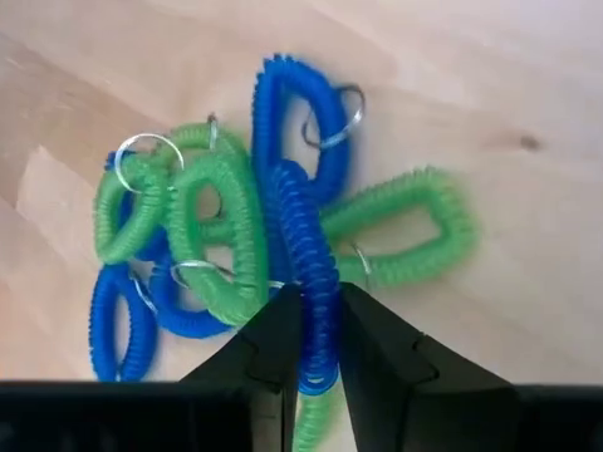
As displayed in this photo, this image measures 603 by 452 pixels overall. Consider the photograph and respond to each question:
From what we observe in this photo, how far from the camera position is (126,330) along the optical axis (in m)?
0.186

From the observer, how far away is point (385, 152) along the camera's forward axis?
128 millimetres

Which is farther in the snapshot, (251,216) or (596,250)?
(251,216)

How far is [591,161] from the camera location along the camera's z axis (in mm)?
103

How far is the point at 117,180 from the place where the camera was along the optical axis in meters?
0.156

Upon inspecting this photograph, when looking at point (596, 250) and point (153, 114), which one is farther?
point (153, 114)

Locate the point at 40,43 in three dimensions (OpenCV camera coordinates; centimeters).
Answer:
(-15.6, -11.0, 23.5)

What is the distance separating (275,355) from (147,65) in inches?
6.64

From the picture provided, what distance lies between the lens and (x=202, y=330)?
0.503 ft

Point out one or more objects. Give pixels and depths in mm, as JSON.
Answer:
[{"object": "blue coil", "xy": [302, 251], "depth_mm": 105}]

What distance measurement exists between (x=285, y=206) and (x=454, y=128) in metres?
0.053

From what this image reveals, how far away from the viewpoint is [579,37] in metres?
0.105

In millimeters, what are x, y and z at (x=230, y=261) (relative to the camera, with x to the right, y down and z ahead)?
(-26, 13, 147)

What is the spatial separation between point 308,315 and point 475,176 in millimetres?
61

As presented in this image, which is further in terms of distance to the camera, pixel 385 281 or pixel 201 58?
pixel 201 58

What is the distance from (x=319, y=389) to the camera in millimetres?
103

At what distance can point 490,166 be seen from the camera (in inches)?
4.48

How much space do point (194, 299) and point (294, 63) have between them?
0.098 meters
